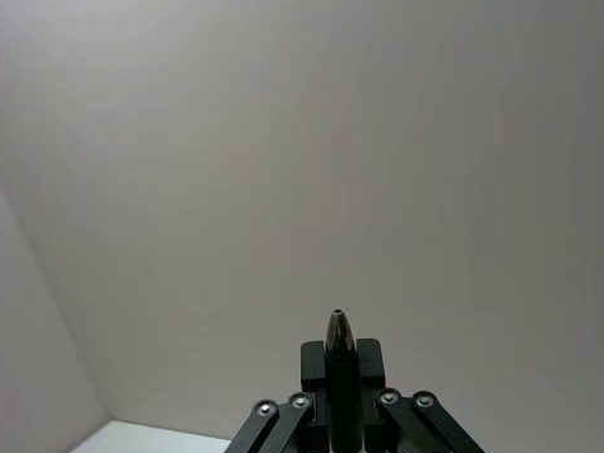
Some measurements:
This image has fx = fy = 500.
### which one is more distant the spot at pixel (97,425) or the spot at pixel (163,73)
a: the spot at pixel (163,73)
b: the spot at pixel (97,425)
b

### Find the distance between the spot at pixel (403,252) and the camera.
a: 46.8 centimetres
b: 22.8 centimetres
a

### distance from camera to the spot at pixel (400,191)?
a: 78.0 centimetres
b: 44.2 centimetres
b

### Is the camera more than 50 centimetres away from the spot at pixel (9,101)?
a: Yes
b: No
a

